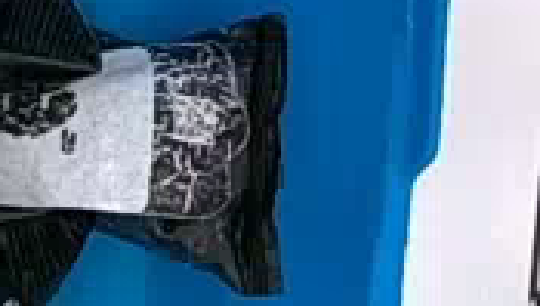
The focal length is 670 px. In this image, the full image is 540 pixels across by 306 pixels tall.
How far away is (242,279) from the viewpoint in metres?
0.23

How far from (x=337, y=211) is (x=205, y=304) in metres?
0.07

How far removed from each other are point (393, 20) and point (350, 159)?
0.154ft

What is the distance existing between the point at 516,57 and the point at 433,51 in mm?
162

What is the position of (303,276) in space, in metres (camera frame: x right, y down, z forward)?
(0.012, 0.043, 0.232)

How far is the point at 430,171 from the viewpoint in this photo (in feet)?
1.04

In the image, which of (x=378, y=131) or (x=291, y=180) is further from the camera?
(x=291, y=180)

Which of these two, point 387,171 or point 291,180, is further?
point 291,180

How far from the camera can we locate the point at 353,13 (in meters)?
0.22

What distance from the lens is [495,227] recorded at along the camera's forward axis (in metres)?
0.35

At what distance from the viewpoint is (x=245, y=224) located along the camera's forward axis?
0.740 ft

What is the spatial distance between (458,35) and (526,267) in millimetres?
144

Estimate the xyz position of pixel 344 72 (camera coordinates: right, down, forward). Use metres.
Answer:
(0.025, -0.027, 0.220)

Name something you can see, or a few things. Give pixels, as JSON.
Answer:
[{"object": "packet", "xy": [192, 134]}]

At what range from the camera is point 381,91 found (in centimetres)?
21.0

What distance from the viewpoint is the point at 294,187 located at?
0.771ft

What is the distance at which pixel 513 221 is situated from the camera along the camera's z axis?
1.184ft
